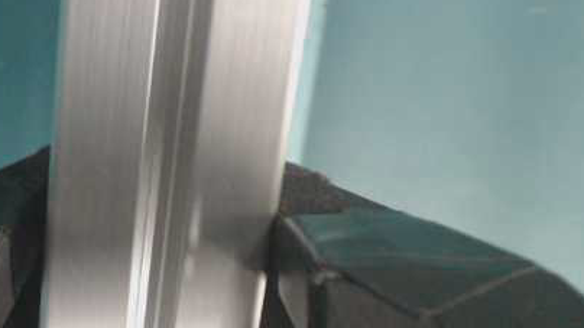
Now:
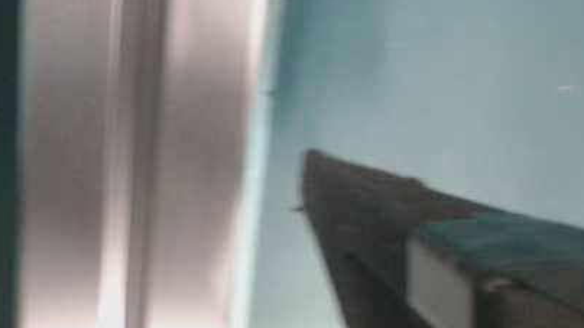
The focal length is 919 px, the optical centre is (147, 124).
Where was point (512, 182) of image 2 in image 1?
[498, 83]
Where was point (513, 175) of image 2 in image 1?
[499, 77]
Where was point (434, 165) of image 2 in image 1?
[441, 66]
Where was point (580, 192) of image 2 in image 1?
[548, 93]
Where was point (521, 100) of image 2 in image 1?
[508, 20]
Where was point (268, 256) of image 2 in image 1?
[313, 131]
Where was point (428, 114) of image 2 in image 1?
[440, 28]
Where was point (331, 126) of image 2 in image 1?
[368, 33]
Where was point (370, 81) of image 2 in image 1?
[399, 0]
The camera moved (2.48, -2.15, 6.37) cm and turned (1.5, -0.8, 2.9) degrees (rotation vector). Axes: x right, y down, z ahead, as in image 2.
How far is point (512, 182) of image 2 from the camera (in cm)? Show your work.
Match in image 1: (498, 83)
Lens distortion: small
Corrected for the turn = (498, 83) rotated by (-1.5, 0.8, -2.9) degrees = (510, 89)
Parallax in y = 89 - 182 = -93 px
Pixels from centre = 89 - 124 = -35 px
Depth = (focal length · move down - pixels from centre · move ahead) / parallax = (919 · (-2.15) - (-35) · 6.37) / (-93) = (-1975.85 - (-222.95)) / (-93) = -1752.9 / (-93) = 18.8 cm
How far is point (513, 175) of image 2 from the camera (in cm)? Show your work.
Match in image 1: (499, 77)
Lens distortion: small
Corrected for the turn = (499, 77) rotated by (-1.5, 0.8, -2.9) degrees = (511, 83)
Parallax in y = 83 - 175 = -92 px
Pixels from centre = 83 - 124 = -41 px
Depth = (focal length · move down - pixels from centre · move ahead) / parallax = (919 · (-2.15) - (-41) · 6.37) / (-92) = (-1975.85 - (-261.17)) / (-92) = -1714.68 / (-92) = 18.6 cm
